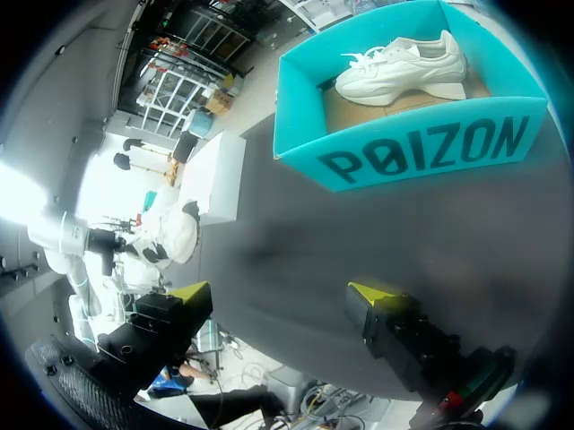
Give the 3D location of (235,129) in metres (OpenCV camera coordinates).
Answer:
(-0.647, -1.224, 2.425)

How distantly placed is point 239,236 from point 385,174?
429 millimetres

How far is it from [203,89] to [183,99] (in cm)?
60.2

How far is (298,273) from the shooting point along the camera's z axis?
0.378 m

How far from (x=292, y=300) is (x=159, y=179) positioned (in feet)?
15.399

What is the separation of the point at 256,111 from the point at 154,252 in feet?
7.434

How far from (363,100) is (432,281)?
34.7 centimetres

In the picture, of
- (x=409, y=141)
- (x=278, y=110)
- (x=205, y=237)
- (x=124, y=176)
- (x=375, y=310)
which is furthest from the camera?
(x=124, y=176)

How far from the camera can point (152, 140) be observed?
3.649m

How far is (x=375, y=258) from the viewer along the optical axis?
10.84 inches

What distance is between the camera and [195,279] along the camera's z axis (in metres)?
0.748

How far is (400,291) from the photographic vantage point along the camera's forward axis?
0.234m

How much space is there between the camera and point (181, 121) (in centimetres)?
369.3

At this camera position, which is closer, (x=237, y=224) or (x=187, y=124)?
(x=237, y=224)

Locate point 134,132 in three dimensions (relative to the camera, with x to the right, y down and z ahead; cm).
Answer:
(-362.7, -208.3, 330.8)

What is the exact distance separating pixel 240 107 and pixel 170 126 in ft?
9.279

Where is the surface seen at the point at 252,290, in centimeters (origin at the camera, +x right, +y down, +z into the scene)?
(-7.6, 19.7, 46.9)

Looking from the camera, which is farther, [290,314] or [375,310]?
[290,314]

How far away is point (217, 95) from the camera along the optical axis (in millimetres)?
2616

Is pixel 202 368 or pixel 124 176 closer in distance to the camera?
pixel 202 368

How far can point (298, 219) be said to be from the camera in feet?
1.325

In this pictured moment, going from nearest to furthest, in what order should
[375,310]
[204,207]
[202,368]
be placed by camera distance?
[375,310] < [204,207] < [202,368]

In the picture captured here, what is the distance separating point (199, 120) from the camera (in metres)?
3.101
